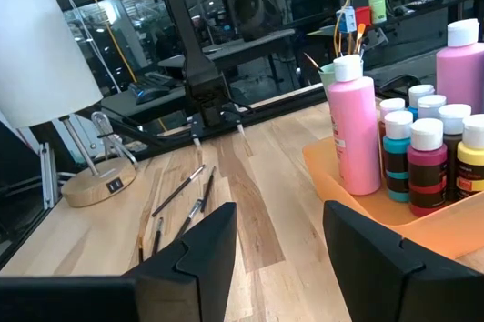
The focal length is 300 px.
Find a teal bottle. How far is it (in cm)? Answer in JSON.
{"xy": [399, 118], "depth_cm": 29.8}
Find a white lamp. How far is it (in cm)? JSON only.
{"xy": [19, 48], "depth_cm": 44.7}
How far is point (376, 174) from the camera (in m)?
0.353
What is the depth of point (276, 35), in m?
1.127
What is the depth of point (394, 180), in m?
0.325
